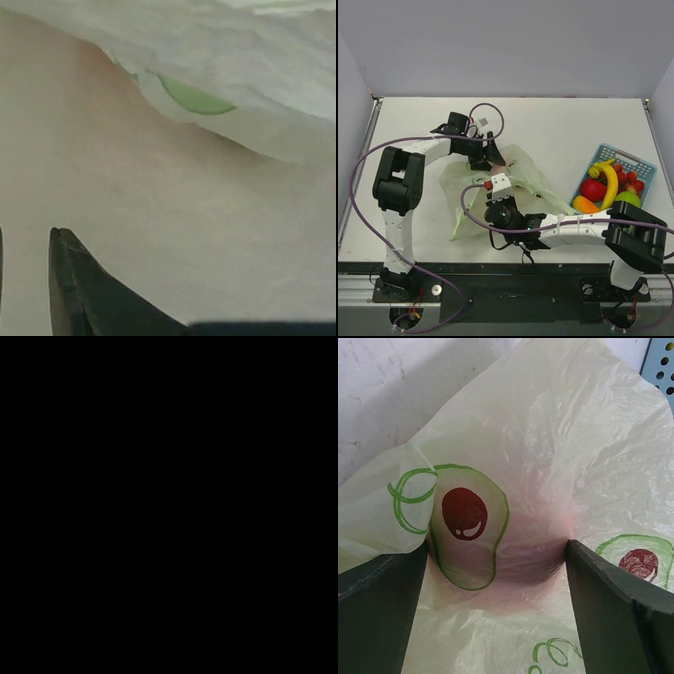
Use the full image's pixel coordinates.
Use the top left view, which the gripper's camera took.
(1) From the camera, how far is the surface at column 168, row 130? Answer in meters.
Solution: Maybe 0.259 m.
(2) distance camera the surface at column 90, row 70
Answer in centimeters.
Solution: About 25.6 cm.
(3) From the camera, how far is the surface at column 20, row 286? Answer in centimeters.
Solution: About 21.9 cm.
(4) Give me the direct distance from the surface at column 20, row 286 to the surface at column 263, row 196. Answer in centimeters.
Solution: 11.8 cm
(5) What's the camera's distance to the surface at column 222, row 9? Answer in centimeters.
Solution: Its depth is about 12.1 cm.
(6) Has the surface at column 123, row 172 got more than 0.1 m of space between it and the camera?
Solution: yes
